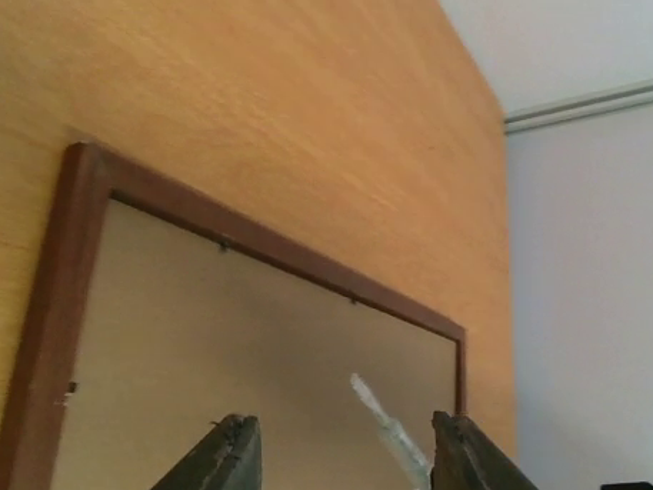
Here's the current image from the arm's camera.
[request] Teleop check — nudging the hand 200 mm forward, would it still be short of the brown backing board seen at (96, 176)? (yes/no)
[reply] No
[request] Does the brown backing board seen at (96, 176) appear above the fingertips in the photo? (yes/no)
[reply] Yes
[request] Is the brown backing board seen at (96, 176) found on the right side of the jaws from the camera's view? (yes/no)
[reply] No
